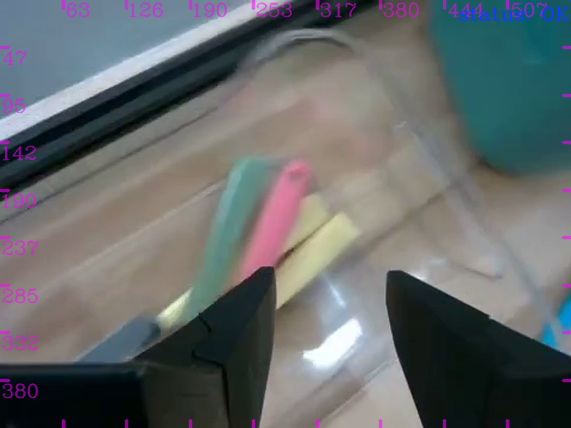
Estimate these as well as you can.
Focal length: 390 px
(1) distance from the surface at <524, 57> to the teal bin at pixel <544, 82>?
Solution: 0.7 inches
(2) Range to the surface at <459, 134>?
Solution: 10.2 inches
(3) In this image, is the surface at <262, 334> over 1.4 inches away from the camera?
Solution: Yes
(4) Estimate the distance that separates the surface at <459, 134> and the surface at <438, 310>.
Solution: 8.4 inches
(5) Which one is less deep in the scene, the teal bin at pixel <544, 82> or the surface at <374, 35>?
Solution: The teal bin at pixel <544, 82>
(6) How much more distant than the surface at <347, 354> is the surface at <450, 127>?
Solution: 1.5 inches
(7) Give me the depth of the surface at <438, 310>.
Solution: 3.0 inches
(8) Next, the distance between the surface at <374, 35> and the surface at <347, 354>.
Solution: 8.2 inches
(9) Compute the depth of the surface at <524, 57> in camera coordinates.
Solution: 7.4 inches
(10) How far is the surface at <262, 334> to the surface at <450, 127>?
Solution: 8.9 inches
